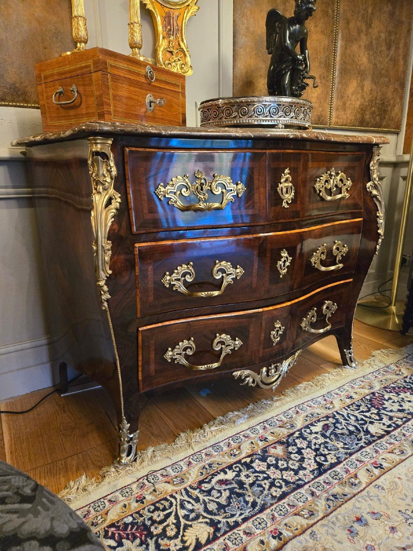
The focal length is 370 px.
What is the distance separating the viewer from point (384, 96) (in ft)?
7.04

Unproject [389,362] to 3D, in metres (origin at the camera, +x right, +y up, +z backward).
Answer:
(0.81, -0.39, -1.63)

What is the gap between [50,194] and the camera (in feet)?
3.57

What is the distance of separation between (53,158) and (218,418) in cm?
96

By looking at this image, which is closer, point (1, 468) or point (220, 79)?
point (1, 468)

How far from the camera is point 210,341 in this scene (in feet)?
3.58

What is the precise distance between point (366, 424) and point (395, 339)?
781 mm

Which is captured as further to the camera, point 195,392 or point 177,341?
point 195,392

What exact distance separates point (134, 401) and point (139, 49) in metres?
1.11

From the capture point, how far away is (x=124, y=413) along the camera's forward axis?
103cm

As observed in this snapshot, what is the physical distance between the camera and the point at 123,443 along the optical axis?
3.47ft

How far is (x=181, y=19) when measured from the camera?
1.39 meters

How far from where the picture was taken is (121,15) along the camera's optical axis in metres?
1.29

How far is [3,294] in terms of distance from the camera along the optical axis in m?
1.33

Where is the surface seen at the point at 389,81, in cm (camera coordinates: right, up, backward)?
(106, 112, -213)

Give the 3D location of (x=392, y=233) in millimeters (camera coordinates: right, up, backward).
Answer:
(1246, 284, -2469)

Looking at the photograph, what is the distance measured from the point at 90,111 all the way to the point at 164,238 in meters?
0.37

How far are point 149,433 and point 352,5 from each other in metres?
2.20

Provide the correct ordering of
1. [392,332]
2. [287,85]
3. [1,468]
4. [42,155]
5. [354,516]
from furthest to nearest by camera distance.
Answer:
[392,332] > [287,85] > [42,155] > [354,516] > [1,468]

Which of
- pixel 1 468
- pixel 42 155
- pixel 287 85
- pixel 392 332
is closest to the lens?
pixel 1 468

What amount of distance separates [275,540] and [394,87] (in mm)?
2359

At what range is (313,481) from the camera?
101cm

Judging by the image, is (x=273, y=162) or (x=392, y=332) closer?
(x=273, y=162)
